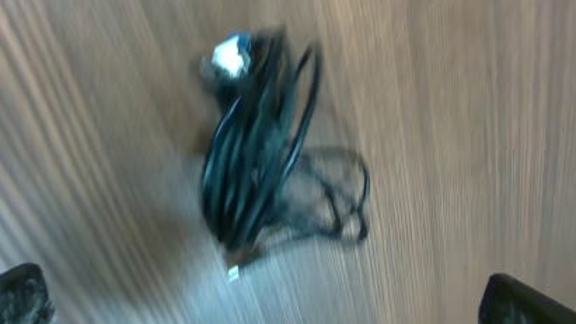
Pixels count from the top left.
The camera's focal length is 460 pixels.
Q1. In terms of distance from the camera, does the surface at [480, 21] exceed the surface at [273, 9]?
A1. yes

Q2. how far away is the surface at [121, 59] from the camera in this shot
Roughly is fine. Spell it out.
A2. twenty centimetres

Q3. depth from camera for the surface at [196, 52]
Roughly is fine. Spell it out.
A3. twenty-one centimetres

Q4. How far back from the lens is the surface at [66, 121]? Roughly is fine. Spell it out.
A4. twenty-one centimetres

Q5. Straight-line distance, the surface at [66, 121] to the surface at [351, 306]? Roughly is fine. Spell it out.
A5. twenty-three centimetres

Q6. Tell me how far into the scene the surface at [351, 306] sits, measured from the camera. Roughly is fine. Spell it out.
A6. thirty-four centimetres

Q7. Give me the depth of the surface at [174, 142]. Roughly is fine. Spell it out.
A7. twenty-three centimetres

